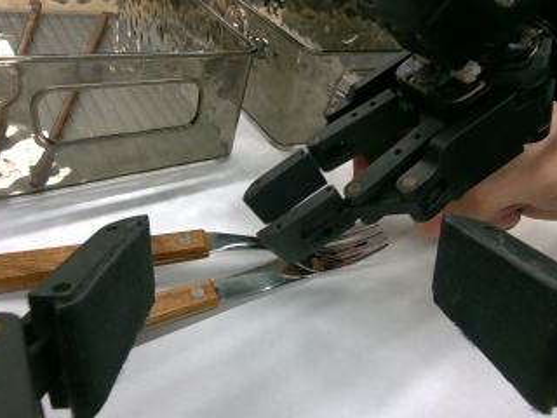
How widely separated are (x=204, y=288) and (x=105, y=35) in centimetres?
29.6

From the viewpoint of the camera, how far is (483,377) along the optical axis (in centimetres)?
18.6

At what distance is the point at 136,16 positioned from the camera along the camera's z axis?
350 mm

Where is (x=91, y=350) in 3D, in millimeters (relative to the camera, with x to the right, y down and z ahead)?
(-33, 25, 64)

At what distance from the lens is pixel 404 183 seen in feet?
0.486

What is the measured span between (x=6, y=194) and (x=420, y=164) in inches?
7.69

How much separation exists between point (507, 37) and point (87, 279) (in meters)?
0.162

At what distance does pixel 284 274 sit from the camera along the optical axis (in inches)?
7.83

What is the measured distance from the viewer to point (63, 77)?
0.162 metres

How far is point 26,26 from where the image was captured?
32.1cm

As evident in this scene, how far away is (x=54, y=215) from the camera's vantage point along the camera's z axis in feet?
0.622

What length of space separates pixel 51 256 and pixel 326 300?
0.427 feet

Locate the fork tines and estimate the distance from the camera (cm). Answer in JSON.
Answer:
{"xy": [352, 244], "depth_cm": 22.8}

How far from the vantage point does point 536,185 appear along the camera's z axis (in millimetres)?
180

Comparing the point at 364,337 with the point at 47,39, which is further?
the point at 47,39

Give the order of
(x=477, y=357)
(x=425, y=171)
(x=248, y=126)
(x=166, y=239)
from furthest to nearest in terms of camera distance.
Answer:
(x=248, y=126) → (x=477, y=357) → (x=166, y=239) → (x=425, y=171)

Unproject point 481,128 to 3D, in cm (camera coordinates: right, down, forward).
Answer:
(7.4, -2.9, 14.0)

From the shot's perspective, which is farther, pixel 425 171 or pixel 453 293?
pixel 425 171
